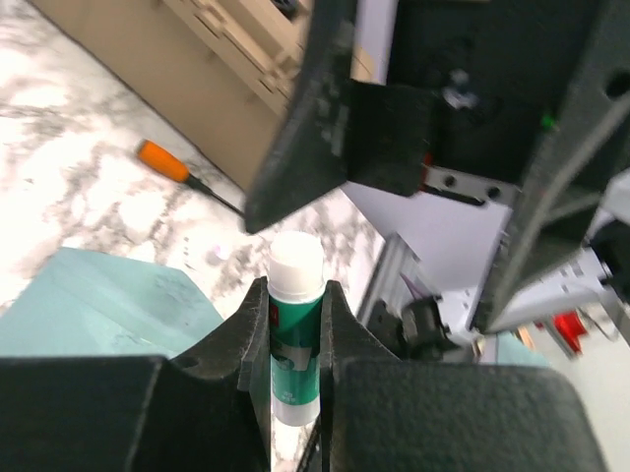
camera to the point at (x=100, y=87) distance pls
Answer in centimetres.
49.2 centimeters
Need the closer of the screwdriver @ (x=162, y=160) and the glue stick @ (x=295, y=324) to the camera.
the glue stick
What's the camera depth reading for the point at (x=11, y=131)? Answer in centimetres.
39.0 centimeters
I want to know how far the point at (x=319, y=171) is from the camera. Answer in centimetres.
17.3 centimeters
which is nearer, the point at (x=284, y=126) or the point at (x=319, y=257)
the point at (x=319, y=257)
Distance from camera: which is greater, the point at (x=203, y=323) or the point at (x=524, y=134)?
the point at (x=203, y=323)
